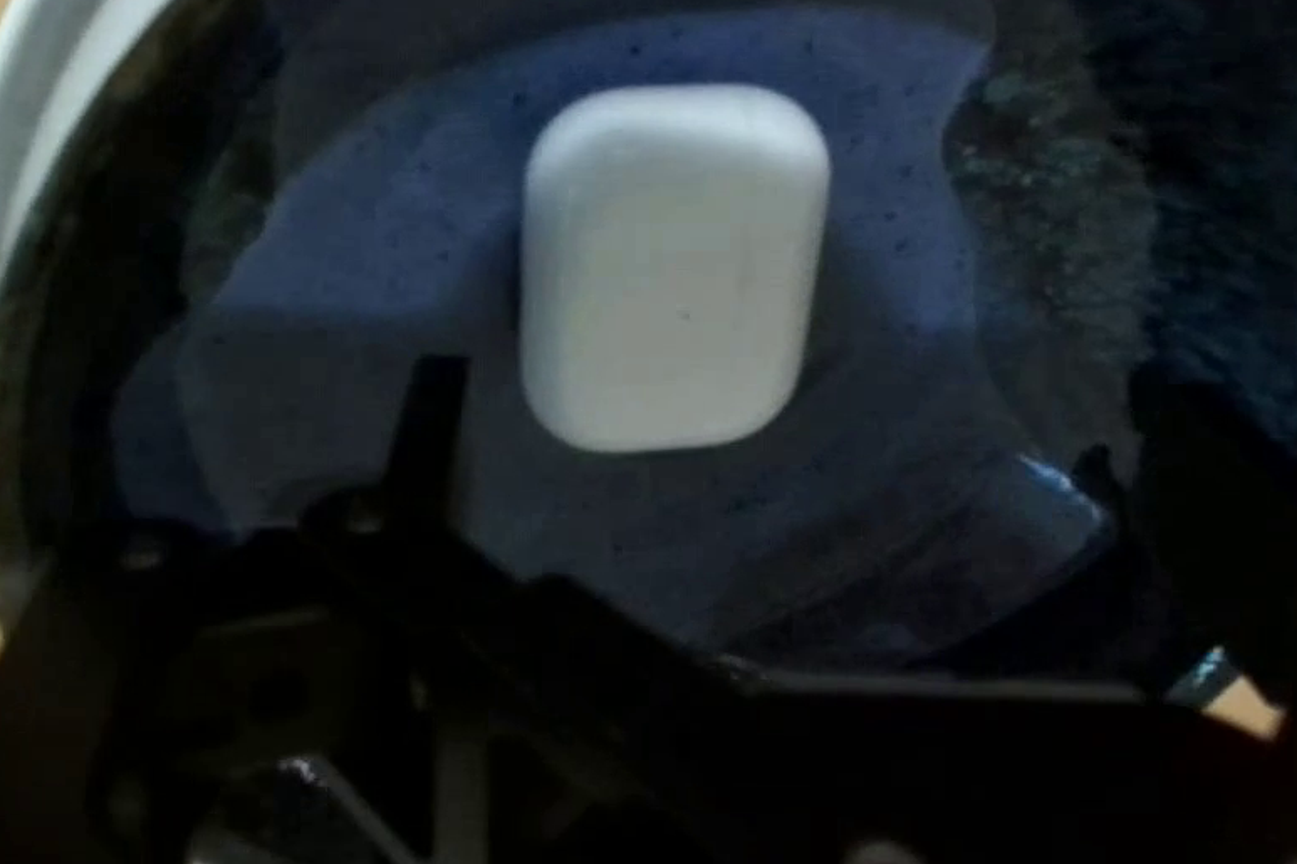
What's the camera's distance to the dark blue-black bowl? Answer: Roughly 15.7 centimeters.
What's the camera's distance to the airpod case? Answer: Roughly 18.2 centimeters.
open gripper how much for the airpod case? Answer: My estimate is 4.5 centimeters.
